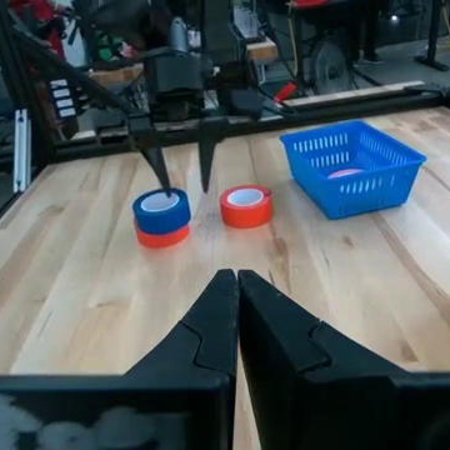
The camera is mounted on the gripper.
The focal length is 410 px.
For the blue roll at pixel 161,210 to have a smaller x coordinate than the red roll at pixel 248,205, which way must the x-axis increase across the image: left or right?
right

With image x growing to the right, if the target is the blue roll at pixel 161,210 and the gripper is at the red roll at pixel 248,205, is the error (target x minus gripper x) positive or negative?
negative

